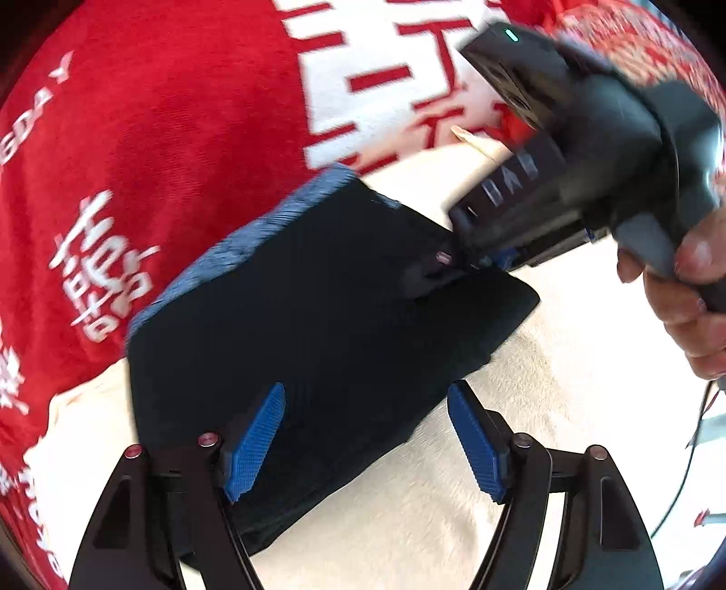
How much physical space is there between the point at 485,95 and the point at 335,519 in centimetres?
52.3

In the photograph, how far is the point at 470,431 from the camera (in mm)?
86

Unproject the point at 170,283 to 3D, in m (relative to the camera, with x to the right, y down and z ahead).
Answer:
(-0.221, -0.029, 0.263)

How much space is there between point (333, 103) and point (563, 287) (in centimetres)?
29.1

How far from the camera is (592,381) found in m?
0.178

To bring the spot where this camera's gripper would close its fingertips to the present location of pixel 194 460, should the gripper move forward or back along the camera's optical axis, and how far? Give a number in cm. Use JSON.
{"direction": "back", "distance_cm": 7.0}

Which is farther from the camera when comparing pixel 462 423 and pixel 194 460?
pixel 462 423

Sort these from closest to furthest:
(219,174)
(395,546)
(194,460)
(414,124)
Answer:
1. (194,460)
2. (395,546)
3. (219,174)
4. (414,124)

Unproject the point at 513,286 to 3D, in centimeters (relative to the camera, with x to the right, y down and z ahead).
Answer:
(7.8, -1.2, 13.1)

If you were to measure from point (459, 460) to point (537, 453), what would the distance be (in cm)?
12.4

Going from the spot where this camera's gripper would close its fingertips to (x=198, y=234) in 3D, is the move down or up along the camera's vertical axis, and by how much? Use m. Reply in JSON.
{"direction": "up", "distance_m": 0.112}

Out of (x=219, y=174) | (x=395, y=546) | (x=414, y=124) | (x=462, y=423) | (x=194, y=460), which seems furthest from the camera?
(x=414, y=124)

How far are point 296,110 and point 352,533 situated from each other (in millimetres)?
363

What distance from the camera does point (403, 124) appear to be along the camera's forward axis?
0.276m

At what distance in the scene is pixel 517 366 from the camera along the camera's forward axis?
197 millimetres

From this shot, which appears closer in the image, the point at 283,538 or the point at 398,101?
the point at 283,538

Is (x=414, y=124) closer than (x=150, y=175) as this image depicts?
No

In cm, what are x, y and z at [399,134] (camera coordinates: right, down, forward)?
(4.2, -20.9, 28.6)

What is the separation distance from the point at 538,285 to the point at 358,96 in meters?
0.262

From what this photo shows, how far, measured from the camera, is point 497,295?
0.131 meters

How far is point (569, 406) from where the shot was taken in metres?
0.174

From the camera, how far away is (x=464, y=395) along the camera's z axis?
0.099m

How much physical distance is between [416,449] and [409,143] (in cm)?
33.6

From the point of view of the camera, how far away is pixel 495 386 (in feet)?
0.630

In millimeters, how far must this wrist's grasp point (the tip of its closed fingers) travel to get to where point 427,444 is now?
90

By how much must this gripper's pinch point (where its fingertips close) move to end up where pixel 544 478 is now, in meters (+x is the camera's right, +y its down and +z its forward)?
(0.049, 0.011, -0.077)

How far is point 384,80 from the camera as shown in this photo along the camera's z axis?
0.745 feet
